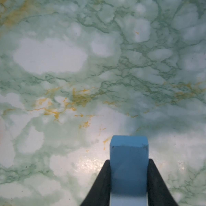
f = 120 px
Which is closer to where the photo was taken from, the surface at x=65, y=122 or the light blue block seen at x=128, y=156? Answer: That would be the light blue block seen at x=128, y=156.
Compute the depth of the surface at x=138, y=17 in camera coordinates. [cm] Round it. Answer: Approximately 11 cm.
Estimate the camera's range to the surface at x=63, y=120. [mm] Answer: Somewhere near 146 mm.
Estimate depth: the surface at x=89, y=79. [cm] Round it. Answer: Around 13 cm.
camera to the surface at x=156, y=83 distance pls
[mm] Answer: 113 mm.
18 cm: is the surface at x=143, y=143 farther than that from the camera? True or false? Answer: false
